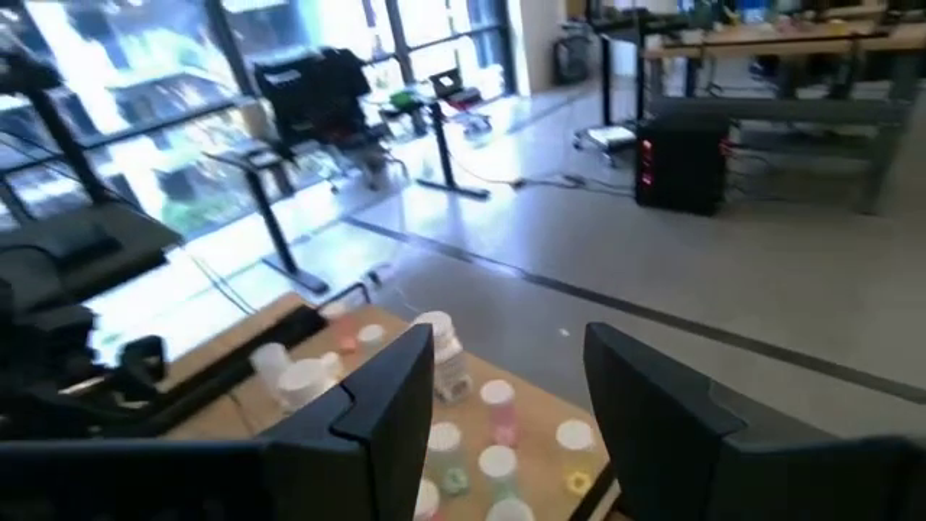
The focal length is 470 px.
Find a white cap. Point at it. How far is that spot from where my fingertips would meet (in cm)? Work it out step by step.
Where the fingertips would meet: pixel (518, 341), depth ≈ 10.9 cm
White cap: pixel (573, 433), depth ≈ 33.9 cm
Forward = object depth − fingertip depth = 33.9 − 10.9 = 23.0 cm
Right of the fingertips ≈ 6.2 cm
Down from the fingertips ≈ 10.6 cm
Distance = √(forward² + right² + down²) = √(23.0² + 6.2² + 10.6²) = 26.1 cm
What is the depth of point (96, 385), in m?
0.505
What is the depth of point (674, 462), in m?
0.068
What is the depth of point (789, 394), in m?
1.571
